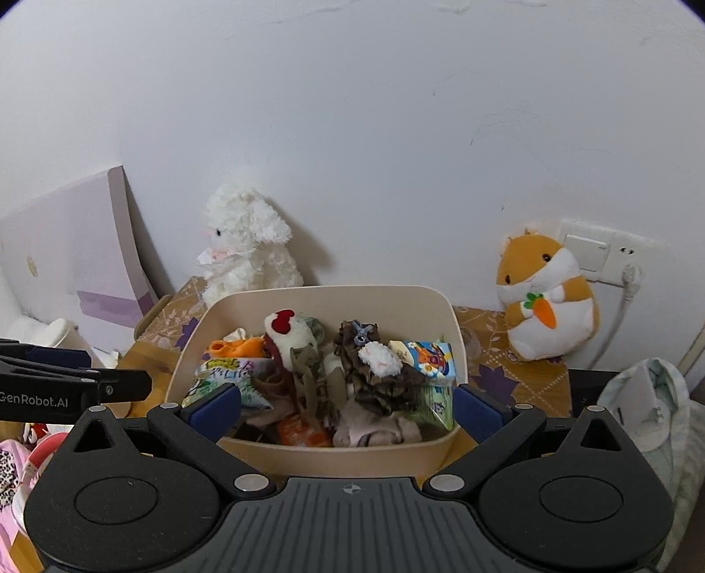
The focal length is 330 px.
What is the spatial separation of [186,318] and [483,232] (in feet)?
1.79

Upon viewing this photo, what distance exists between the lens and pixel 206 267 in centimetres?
48.6

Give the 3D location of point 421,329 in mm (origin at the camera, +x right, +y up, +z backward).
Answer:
(87, -54, -405)

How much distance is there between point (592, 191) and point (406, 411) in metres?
0.38

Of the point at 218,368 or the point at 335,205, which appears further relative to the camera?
the point at 335,205

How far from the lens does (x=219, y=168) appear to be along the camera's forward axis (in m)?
0.50

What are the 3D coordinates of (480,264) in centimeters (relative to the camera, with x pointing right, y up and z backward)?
(19.4, 3.6, -47.7)

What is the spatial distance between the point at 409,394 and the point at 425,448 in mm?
79

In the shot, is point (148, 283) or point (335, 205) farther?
point (148, 283)

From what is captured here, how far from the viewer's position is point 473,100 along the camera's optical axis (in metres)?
0.34

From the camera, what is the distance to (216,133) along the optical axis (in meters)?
0.46

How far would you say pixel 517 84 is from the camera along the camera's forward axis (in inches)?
12.20

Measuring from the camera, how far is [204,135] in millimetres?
469

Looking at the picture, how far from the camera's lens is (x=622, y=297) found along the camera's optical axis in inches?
16.24

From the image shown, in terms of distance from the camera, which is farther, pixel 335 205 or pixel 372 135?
pixel 335 205

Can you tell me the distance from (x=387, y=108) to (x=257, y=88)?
19.1cm

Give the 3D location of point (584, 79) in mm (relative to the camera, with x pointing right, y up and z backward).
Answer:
(283, 261, -271)

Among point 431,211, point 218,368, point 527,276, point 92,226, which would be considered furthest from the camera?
point 92,226

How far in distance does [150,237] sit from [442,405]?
69.6 cm

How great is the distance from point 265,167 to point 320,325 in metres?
0.26

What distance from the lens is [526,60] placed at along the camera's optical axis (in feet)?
0.94

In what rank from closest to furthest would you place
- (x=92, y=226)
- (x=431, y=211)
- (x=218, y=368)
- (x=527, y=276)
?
1. (x=218, y=368)
2. (x=527, y=276)
3. (x=431, y=211)
4. (x=92, y=226)

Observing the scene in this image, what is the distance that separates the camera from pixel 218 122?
17.69 inches
